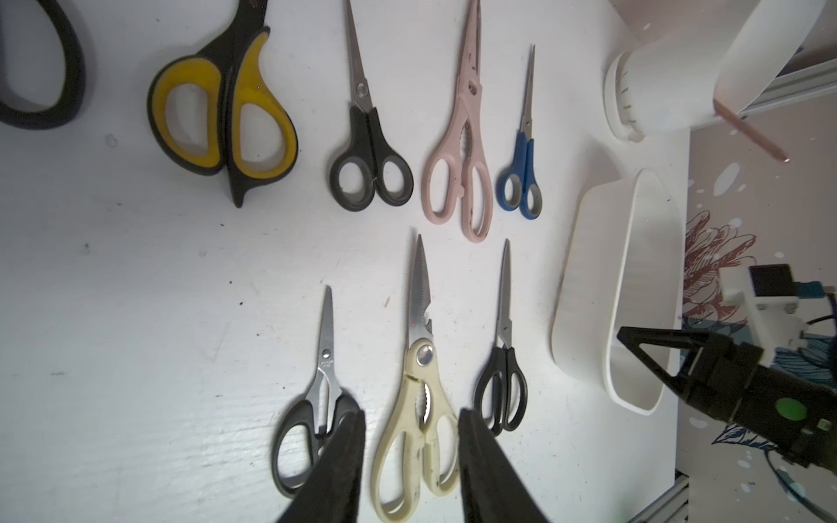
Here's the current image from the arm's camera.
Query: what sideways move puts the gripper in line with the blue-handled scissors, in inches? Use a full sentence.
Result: In the left-right direction, the blue-handled scissors are displaced from the claw by 4.1 inches right.
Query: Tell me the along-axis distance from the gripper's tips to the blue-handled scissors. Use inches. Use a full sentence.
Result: The fingertips would draw even with the blue-handled scissors after a forward move of 9.0 inches.
